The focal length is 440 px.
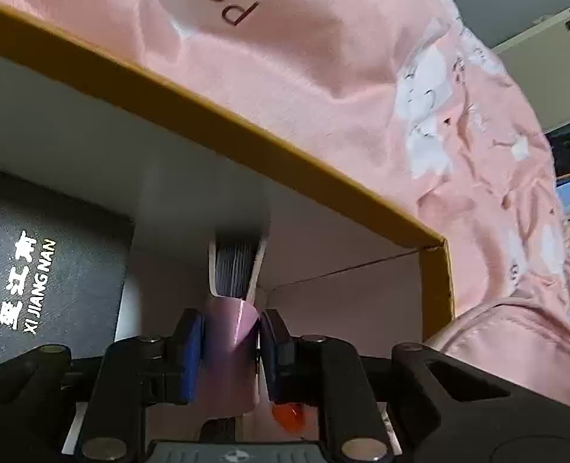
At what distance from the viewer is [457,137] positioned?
590 millimetres

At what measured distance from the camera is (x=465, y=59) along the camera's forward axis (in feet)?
2.555

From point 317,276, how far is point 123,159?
121 mm

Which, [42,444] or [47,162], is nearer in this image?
[42,444]

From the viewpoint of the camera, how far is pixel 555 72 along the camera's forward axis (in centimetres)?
172.2

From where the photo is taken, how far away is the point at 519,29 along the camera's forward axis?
1.689m

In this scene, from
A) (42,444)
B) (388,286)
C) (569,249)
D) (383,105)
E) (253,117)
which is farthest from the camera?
(569,249)

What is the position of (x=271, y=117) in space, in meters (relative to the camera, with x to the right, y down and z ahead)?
(-0.008, -0.071, 0.268)

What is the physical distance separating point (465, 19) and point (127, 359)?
6.897ft

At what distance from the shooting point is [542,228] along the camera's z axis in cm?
61.0

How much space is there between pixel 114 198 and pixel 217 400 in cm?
7.9

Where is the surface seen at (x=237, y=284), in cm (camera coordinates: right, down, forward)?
(-1.6, 1.8, 14.8)

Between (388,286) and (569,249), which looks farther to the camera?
(569,249)

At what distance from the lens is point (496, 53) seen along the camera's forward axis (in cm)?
171.0

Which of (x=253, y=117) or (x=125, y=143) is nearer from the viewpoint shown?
(x=125, y=143)

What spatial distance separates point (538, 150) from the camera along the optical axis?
36.20 inches

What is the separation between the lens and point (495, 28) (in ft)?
5.642

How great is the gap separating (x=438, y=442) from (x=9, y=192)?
5.90 inches

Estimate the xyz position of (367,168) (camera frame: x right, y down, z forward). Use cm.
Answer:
(5.9, -4.5, 31.1)

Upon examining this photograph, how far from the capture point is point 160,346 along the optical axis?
10.4 cm

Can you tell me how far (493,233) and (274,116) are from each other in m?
0.239

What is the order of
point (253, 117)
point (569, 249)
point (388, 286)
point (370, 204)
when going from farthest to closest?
point (569, 249), point (253, 117), point (388, 286), point (370, 204)
